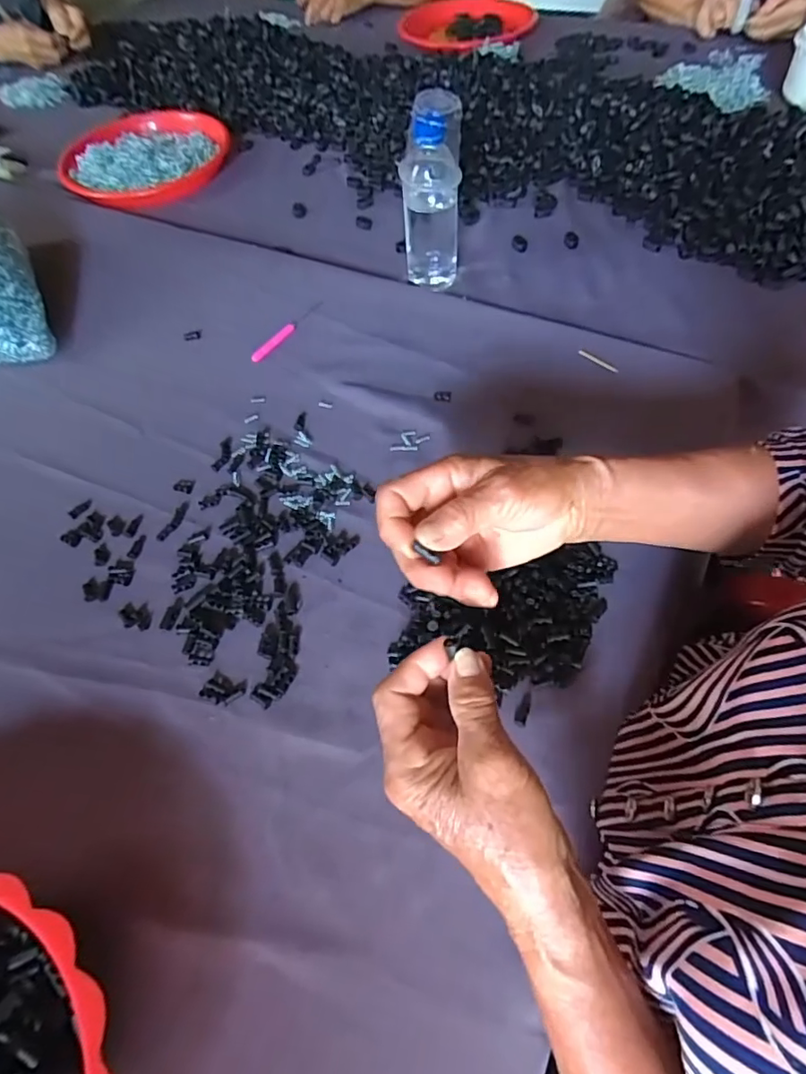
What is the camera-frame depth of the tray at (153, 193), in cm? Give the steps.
Opposite edges: (57, 177), (232, 144)
True size across the line of sight ≈ 26.7 cm
Size in pixels = √((232 − 57)² + (177 − 144)²) = 178 px
Focal length ≈ 540 px
Distance from the camera = focal length × true size ÷ size in pixels = 540 × 26.7 ÷ 178 = 81.0 cm
